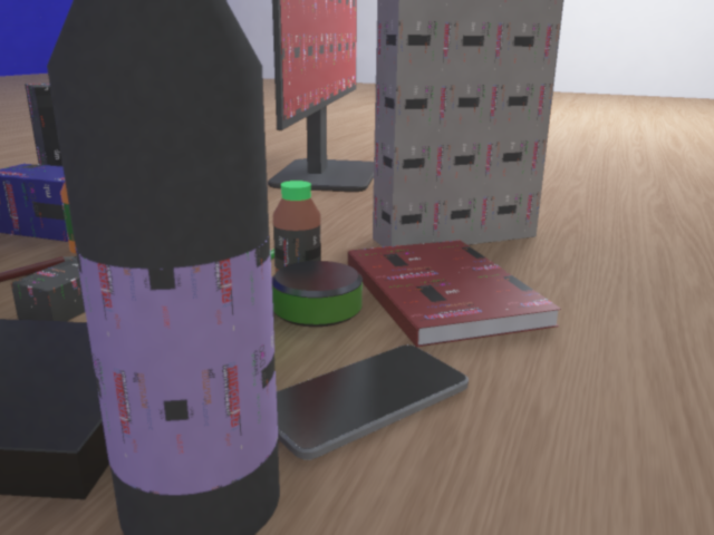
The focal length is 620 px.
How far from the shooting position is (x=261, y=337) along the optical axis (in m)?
0.298

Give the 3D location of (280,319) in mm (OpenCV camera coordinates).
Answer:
(-70, 47, 570)

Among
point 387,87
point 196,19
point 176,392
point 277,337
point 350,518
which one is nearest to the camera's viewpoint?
point 196,19

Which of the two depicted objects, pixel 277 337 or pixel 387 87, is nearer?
pixel 277 337

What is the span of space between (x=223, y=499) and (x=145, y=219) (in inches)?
5.75

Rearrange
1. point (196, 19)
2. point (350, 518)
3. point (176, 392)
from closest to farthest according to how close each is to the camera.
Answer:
point (196, 19) → point (176, 392) → point (350, 518)

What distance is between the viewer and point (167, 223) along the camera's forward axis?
0.250 metres

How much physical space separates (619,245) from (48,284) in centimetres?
64.4

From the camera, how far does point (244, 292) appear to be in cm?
28.0

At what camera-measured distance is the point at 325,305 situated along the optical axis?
0.545m

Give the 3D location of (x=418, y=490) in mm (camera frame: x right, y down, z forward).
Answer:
(36, 129, 359)

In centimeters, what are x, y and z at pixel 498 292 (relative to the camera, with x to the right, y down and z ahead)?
(13.3, 2.4, 58.8)

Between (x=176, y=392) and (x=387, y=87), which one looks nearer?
(x=176, y=392)

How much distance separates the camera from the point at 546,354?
51.2 centimetres

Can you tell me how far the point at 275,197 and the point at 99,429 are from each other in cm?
65.1

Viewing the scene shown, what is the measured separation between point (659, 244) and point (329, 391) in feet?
1.777

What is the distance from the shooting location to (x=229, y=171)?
0.842 feet

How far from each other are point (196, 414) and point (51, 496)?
133mm

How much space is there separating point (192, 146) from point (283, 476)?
213mm

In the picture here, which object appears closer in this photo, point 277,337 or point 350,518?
point 350,518

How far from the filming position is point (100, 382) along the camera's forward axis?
29.2 centimetres

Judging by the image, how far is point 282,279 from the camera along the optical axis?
568 millimetres

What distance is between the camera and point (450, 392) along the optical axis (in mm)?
447
